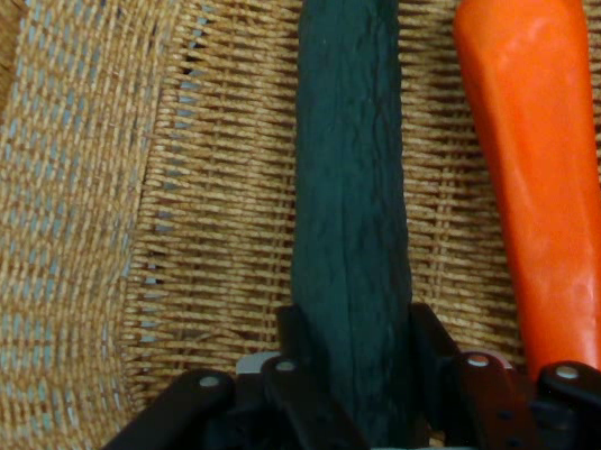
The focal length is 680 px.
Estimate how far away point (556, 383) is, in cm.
14.6
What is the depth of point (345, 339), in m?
0.175
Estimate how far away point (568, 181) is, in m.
0.209
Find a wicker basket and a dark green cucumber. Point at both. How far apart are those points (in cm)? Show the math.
Wicker basket: pixel (73, 278), depth: about 26.8 cm
Dark green cucumber: pixel (351, 267), depth: about 18.0 cm
Gap in the image plane: about 9.6 cm
Depth gap = 26.8 - 18.0 = 8.8 cm
Total distance = sqrt(gap in the image plane^2 + depth gap^2) = sqrt(9.6^2 + 8.8^2) = 13.0 cm
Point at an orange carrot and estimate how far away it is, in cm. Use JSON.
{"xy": [522, 53], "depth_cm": 21.2}
